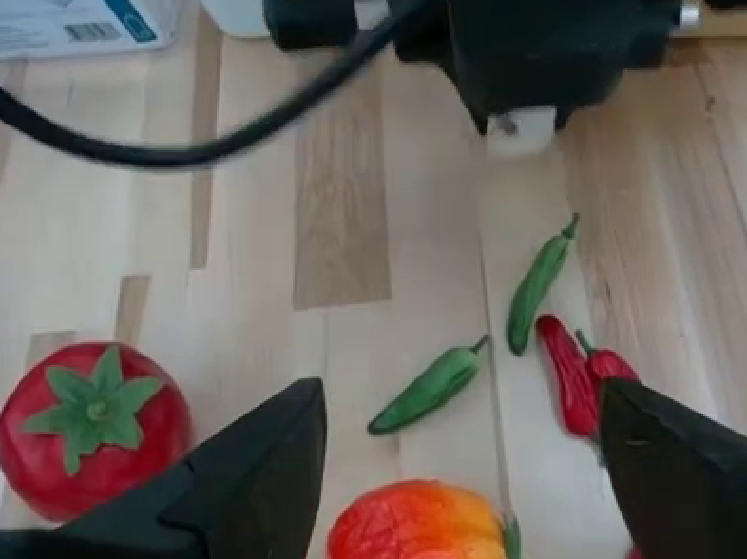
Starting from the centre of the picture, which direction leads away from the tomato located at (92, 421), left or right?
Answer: right
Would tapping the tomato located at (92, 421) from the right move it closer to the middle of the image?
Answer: no
